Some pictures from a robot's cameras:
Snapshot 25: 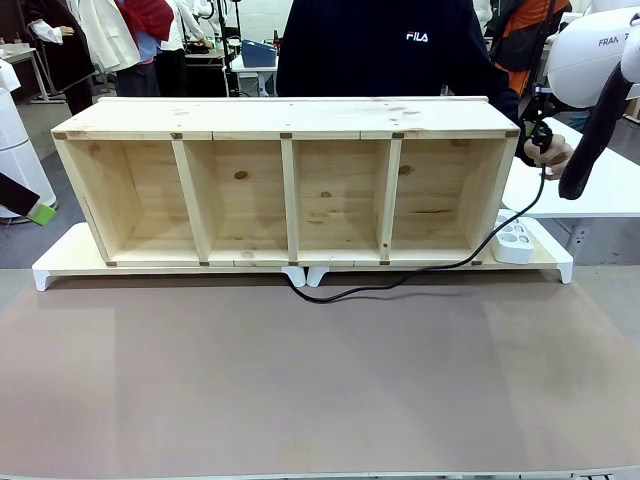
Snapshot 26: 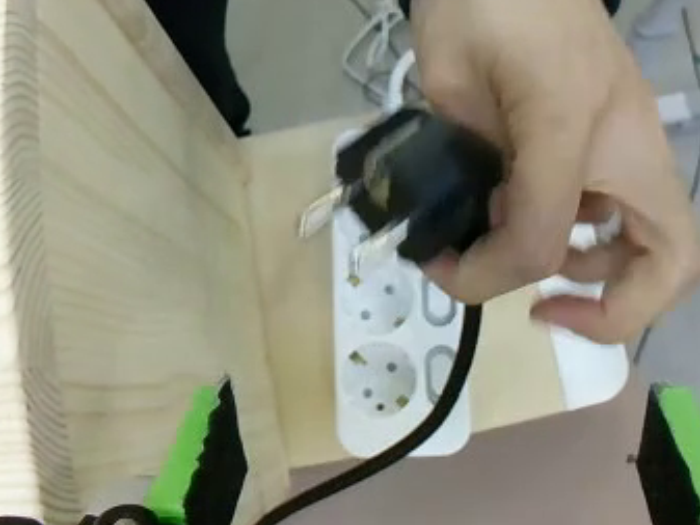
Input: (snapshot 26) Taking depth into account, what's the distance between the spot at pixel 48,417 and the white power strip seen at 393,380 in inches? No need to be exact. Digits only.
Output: 10
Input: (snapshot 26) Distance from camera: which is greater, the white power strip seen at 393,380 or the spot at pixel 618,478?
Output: spot at pixel 618,478
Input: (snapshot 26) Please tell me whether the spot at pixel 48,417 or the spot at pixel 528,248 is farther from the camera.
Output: spot at pixel 528,248
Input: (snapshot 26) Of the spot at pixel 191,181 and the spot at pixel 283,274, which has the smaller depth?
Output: spot at pixel 191,181
